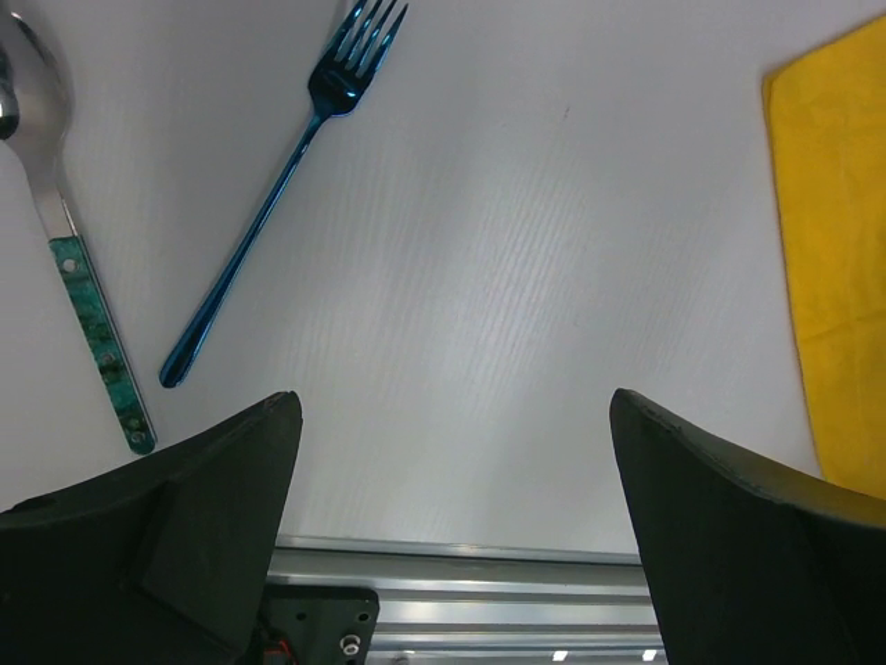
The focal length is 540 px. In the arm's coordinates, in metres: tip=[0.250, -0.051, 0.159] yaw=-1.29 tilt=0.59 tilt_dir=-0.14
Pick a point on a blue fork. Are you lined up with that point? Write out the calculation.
Blue fork: at (349, 65)
Where the gripper would land: (382, 281)
Error right in the picture ≈ -0.011 m
Error up in the picture ≈ 0.101 m
Picture right, in the arm's axes = (cos(yaw), sin(yaw)) = (cos(-1.29), sin(-1.29)) = (0.277, -0.961)
Picture up, in the arm's axes = (-sin(yaw), cos(yaw)) = (0.961, 0.277)
Move = error right * picture right + error up * picture up = -0.011 * (0.277, -0.961) + 0.101 * (0.961, 0.277) = (0.094, 0.039) m
New position = tip + move = (0.250, -0.051) + (0.094, 0.039) = (0.344, -0.012) m
Length of the move = sqrt(0.094^2 + 0.039^2) = 0.102 m
Lined up (within 0.02 m)? 0.102 >= 0.02, so no
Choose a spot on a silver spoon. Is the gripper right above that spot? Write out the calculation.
Silver spoon: at (35, 103)
Where the gripper would land: (382, 281)
Error right in the picture ≈ -0.137 m
Error up in the picture ≈ 0.085 m
Picture right, in the arm's axes = (cos(yaw), sin(yaw)) = (cos(-1.29), sin(-1.29)) = (0.277, -0.961)
Picture up, in the arm's axes = (-sin(yaw), cos(yaw)) = (0.961, 0.277)
Move = error right * picture right + error up * picture up = -0.137 * (0.277, -0.961) + 0.085 * (0.961, 0.277) = (0.044, 0.155) m
New position = tip + move = (0.250, -0.051) + (0.044, 0.155) = (0.294, 0.104) m
Length of the move = sqrt(0.044^2 + 0.155^2) = 0.161 m
Lined up (within 0.02 m)? 0.161 >= 0.02, so no
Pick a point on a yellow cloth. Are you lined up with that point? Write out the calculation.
Yellow cloth: at (825, 100)
Where the gripper would land: (382, 281)
Error right in the picture ≈ 0.254 m
Error up in the picture ≈ 0.089 m
Picture right, in the arm's axes = (cos(yaw), sin(yaw)) = (cos(-1.29), sin(-1.29)) = (0.277, -0.961)
Picture up, in the arm's axes = (-sin(yaw), cos(yaw)) = (0.961, 0.277)
Move = error right * picture right + error up * picture up = 0.254 * (0.277, -0.961) + 0.089 * (0.961, 0.277) = (0.156, -0.219) m
New position = tip + move = (0.250, -0.051) + (0.156, -0.219) = (0.406, -0.270) m
Length of the move = sqrt(0.156^2 + (-0.219)^2) = 0.269 m
Lined up (within 0.02 m)? 0.269 >= 0.02, so no
